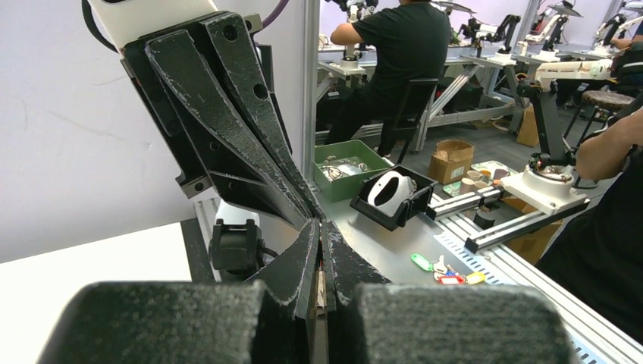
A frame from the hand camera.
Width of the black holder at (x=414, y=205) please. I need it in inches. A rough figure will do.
approximately 6 inches
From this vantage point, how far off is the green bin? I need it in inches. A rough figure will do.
approximately 32 inches
